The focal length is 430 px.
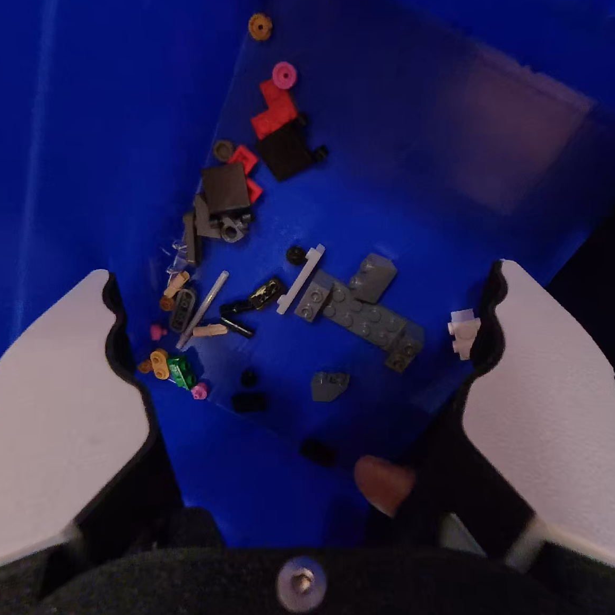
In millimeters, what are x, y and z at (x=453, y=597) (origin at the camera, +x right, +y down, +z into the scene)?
(17, 33, 50)

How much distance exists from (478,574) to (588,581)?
15mm

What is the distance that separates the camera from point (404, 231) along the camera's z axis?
15.4cm

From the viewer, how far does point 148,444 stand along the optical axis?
71 mm

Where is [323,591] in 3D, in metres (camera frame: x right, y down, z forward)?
(0.002, 0.033, 0.051)

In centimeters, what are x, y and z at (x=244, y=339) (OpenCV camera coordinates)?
(-2.8, 1.4, 19.4)

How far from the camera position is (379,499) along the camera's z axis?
15.2 cm

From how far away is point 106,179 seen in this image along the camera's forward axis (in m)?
0.12

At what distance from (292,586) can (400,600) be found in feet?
0.04

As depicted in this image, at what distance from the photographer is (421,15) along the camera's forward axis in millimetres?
123

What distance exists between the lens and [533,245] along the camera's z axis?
14.5 cm

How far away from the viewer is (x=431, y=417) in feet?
0.61

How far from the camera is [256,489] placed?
191 mm

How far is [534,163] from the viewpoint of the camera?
13.4cm
